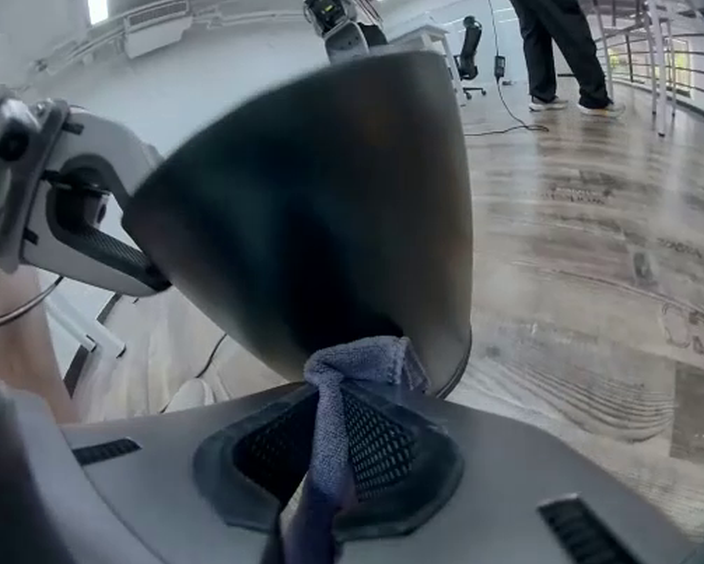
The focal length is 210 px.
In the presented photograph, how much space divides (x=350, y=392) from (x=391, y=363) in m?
0.026

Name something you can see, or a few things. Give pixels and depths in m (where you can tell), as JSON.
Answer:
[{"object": "bluish-purple cloth", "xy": [357, 367], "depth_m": 0.108}, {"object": "black trash bin", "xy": [307, 200]}]

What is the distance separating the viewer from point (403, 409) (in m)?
0.074

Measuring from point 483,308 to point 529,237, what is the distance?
0.166 metres

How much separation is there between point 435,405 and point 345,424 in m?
0.048

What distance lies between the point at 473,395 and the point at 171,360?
0.607 metres

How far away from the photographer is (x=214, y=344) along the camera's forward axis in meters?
0.383

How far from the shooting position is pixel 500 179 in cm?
43.3

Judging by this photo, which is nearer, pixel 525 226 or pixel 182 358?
pixel 525 226

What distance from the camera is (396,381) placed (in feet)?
0.341

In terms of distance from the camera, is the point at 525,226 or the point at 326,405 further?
the point at 525,226

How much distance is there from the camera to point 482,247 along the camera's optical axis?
31.4 centimetres

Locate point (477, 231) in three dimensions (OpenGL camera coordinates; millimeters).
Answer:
(222, 87, -342)

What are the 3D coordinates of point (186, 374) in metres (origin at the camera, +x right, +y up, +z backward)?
(-0.338, -0.196, -0.345)

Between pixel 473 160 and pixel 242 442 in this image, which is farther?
pixel 473 160

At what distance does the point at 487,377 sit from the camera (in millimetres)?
187

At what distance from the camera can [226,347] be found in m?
0.363

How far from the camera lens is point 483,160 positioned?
543 mm
